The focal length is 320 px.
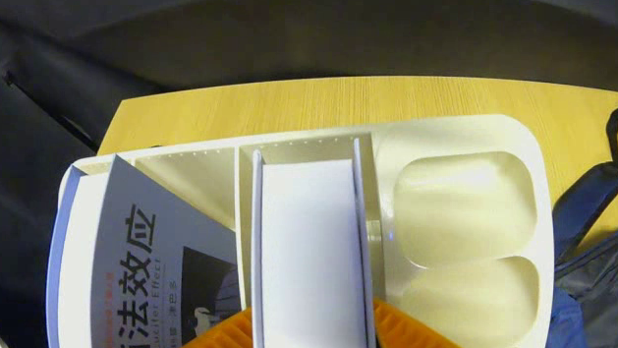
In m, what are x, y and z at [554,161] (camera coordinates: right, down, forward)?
(0.314, -0.018, 0.308)

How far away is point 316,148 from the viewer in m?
0.175

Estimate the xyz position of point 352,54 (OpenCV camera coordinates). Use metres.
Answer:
(0.056, -0.177, 0.376)

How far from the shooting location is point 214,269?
178 millimetres

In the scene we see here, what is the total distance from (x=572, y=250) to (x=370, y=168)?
0.860 feet

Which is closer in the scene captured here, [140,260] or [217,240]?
[140,260]

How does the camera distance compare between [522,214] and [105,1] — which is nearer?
[522,214]

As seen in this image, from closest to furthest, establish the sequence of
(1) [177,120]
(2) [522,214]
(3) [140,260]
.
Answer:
(3) [140,260] → (2) [522,214] → (1) [177,120]

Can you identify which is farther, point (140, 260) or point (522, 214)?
point (522, 214)

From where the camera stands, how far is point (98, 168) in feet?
0.628

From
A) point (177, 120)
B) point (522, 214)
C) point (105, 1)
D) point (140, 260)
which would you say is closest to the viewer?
point (140, 260)

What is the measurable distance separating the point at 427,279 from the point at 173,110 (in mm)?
443

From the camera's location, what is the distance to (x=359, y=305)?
0.340ft

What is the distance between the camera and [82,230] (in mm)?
102

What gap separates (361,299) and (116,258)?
98 mm

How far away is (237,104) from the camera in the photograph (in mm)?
430

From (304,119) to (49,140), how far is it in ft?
1.990

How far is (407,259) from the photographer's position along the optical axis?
150 mm

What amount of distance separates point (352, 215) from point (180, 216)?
0.093m

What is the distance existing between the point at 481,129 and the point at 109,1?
1.475ft

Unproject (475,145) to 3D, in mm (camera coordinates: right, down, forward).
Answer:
(89, -17, 150)

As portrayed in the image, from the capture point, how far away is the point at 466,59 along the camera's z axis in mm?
352

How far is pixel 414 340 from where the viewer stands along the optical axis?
9.8 cm
